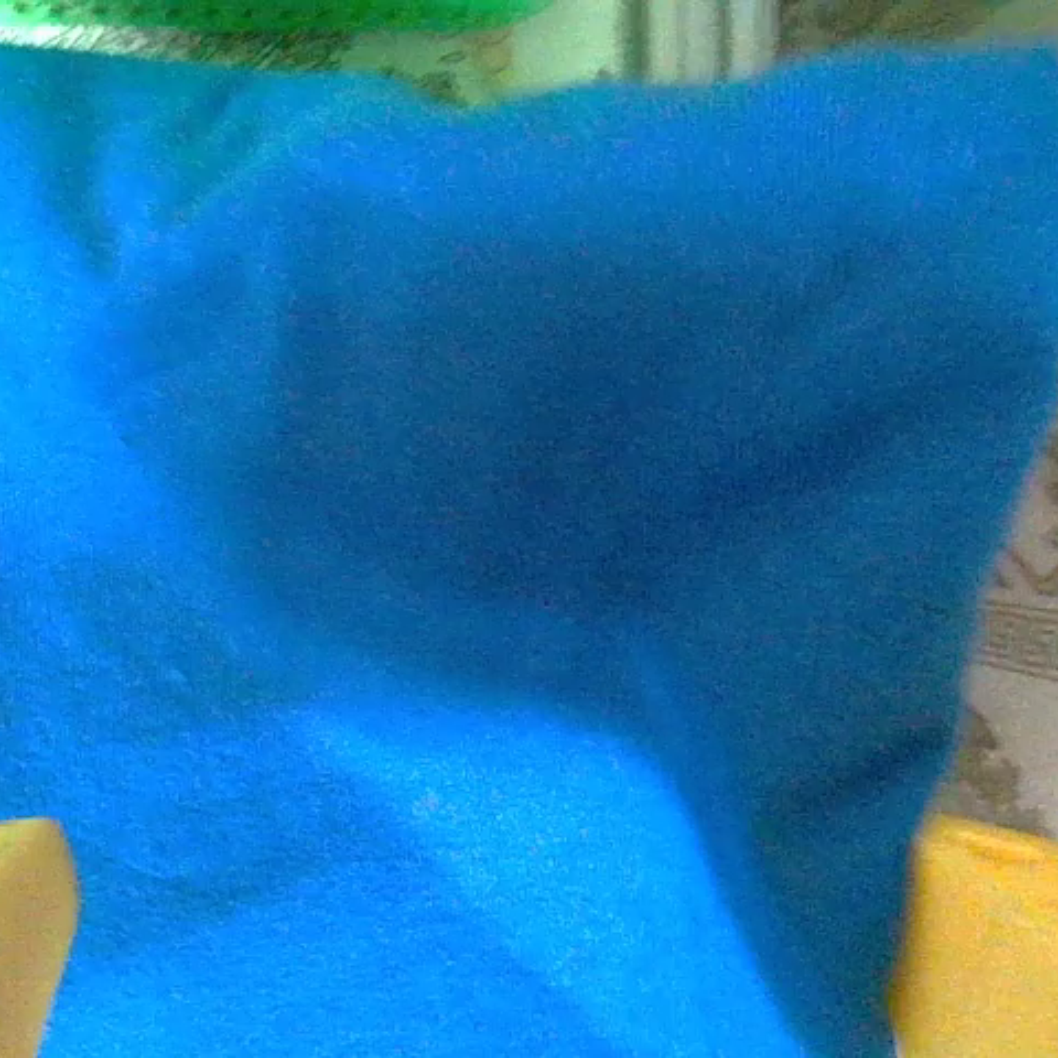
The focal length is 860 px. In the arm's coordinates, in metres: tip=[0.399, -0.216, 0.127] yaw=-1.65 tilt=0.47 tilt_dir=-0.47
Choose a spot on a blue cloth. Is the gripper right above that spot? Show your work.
Blue cloth: pixel (444, 527)
Going straight down, the gripper lands at: (409, 750)
Gap right in the picture ≈ 0.007 m
Gap up in the picture ≈ 0.036 m
Picture right, in the arm's axes = (cos(yaw), sin(yaw)) = (cos(-1.65), sin(-1.65)) = (-0.079, -0.997)
Picture up, in the arm's axes = (-sin(yaw), cos(yaw)) = (0.997, -0.079)
Move = gap right × picture right + gap up × picture up = 0.007 × (-0.079, -0.997) + 0.036 × (0.997, -0.079) = (0.035, -0.010) m
Goal = tip + move = (0.399, -0.216) + (0.035, -0.010) = (0.434, -0.226) m
Distance to move = √(0.035² + (-0.010)²) = 0.036 m
Lined up (within 0.02 m)? 0.036 ≥ 0.02, so no
